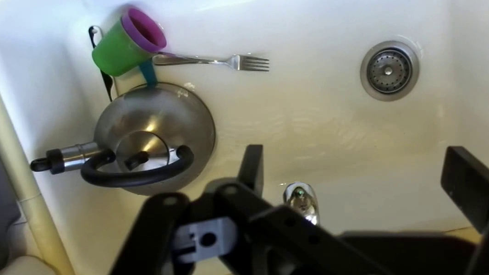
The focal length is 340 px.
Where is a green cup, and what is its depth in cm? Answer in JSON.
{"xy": [134, 39], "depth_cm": 52.3}
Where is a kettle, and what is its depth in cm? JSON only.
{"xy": [151, 146], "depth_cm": 50.3}
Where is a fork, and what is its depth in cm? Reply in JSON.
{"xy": [240, 62], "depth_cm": 60.5}
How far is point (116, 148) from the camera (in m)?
0.502
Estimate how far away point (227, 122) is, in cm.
63.9
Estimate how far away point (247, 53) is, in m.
0.608
